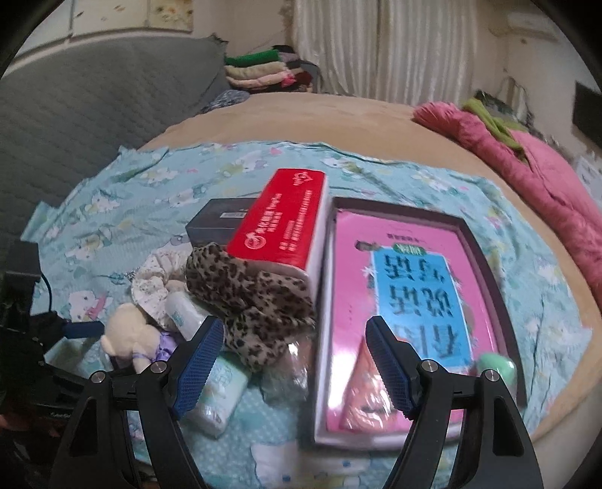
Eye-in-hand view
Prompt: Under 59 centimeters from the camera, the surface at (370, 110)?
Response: No

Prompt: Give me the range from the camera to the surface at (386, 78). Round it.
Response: About 192 centimeters

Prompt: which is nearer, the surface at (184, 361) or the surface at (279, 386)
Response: The surface at (184, 361)

